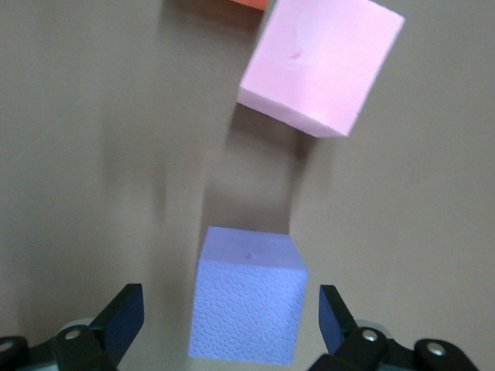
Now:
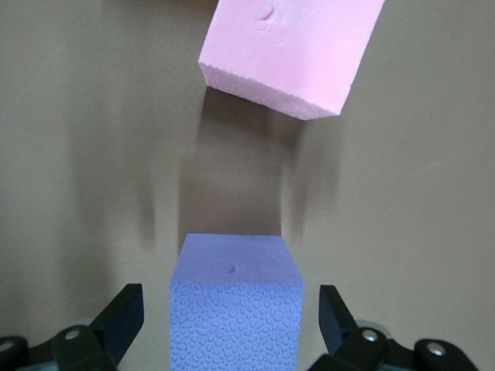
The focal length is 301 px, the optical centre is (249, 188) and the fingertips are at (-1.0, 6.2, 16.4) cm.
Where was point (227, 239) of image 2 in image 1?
[244, 233]
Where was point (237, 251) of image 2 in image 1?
[252, 243]
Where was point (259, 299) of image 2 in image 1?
[270, 280]
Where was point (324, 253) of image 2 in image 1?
[325, 253]
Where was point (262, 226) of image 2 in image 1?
[273, 225]
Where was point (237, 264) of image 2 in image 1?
[253, 253]
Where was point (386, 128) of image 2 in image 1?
[385, 149]
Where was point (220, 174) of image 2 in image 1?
[241, 177]
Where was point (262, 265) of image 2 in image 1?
[273, 255]
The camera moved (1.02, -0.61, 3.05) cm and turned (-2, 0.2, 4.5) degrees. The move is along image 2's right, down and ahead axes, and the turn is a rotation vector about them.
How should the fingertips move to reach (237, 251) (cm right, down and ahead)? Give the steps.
In image 1: (252, 243)
Lens distortion: small
Corrected for the turn = (252, 243) rotated by (2, -0.2, -4.5) degrees = (255, 232)
Disparity in y = 232 - 251 = -19 px
Pixels from centre = 232 - 188 = 44 px
Depth = (focal length * move down - pixels from centre * move ahead) / disparity = (301 * (-0.61) - 44 * 3.05) / (-19) = (-183.61 - 134.2) / (-19) = -317.81 / (-19) = 16.7 cm
Right of the camera = (x - centre x) * depth / focal length = (237 - 249) * 16.7 / 301 = -0.7 cm
Down from the camera = (y - centre y) * depth / focal length = (251 - 188) * 16.7 / 301 = 3.5 cm
From the fingertips = (right, down, depth) - fingertips = (-0.7, 3.5, 16.7) - (-1.0, 6.2, 16.4) = (0.3, -2.7, 0.3) cm
If I closed now, would that point be between the fingertips? no
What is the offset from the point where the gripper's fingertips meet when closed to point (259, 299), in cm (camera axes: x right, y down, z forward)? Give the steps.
In image 1: (270, 280)
Lens distortion: small
Corrected for the turn = (270, 280) rotated by (2, -0.2, -4.5) degrees = (275, 267)
Disparity in y = 267 - 299 = -32 px
Pixels from centre = 267 - 188 = 79 px
Depth = (focal length * move down - pixels from centre * move ahead) / disparity = (301 * (-0.61) - 79 * 3.05) / (-32) = (-183.61 - 240.95) / (-32) = -424.56 / (-32) = 13.3 cm
Right of the camera = (x - centre x) * depth / focal length = (259 - 249) * 13.3 / 301 = 0.4 cm
Down from the camera = (y - centre y) * depth / focal length = (299 - 188) * 13.3 / 301 = 4.9 cm
From the fingertips = (right, down, depth) - fingertips = (0.4, 4.9, 13.3) - (-1.0, 6.2, 16.4) = (1.4, -1.3, -3.1) cm
If I closed now, would that point be between the fingertips? maybe
